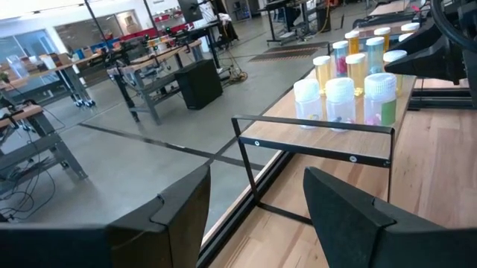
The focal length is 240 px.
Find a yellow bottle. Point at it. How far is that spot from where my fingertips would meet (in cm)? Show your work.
Where the fingertips would meet: pixel (262, 178), depth ≈ 11.0 cm
Yellow bottle: pixel (355, 59), depth ≈ 34.8 cm
Ahead = object depth − fingertip depth = 34.8 − 11.0 = 23.8 cm
Right of the fingertips ≈ 15.7 cm
Down from the fingertips ≈ -13.0 cm
Total distance = √(ahead² + right² + down²) = √(23.8² + 15.7² + (-13.0)²) = 31.3 cm
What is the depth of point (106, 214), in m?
1.822
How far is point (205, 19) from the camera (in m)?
4.140
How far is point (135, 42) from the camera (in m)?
3.259
